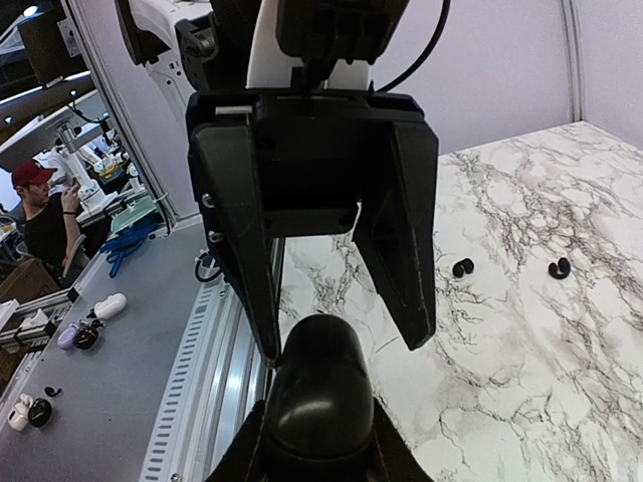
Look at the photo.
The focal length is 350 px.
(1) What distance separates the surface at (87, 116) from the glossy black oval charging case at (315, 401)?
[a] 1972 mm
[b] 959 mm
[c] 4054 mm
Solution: b
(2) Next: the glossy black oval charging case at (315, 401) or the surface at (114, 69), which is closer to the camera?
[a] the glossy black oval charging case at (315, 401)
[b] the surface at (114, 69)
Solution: a
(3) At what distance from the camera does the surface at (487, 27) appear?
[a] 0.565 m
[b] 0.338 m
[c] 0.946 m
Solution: a
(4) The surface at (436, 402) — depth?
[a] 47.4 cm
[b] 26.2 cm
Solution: b
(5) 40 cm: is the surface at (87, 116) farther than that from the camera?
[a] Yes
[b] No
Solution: a
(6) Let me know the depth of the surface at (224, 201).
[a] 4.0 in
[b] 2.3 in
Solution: a
